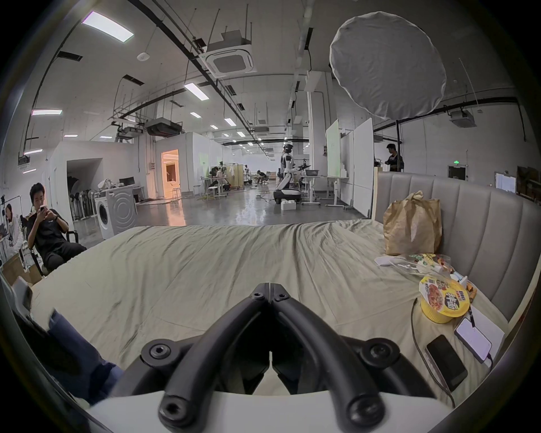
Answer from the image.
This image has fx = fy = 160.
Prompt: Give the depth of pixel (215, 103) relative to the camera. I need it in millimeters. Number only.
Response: 5683

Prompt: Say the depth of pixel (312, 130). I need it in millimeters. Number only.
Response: 5230

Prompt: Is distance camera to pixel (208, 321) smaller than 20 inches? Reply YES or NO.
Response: YES.

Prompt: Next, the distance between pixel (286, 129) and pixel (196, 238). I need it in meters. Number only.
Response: 7.529

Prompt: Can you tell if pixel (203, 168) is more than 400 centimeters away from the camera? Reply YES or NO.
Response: YES.

